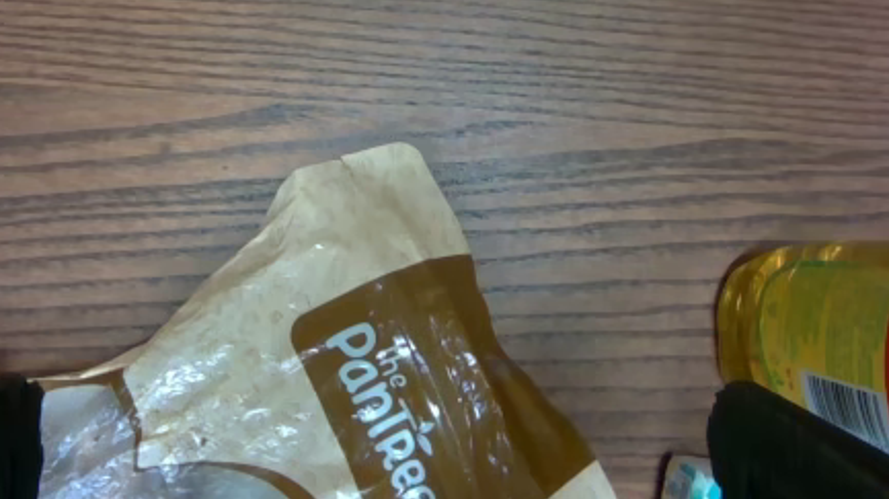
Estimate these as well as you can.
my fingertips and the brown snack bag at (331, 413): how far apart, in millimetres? The brown snack bag at (331, 413) sits 90 mm from the gripper's fingertips.
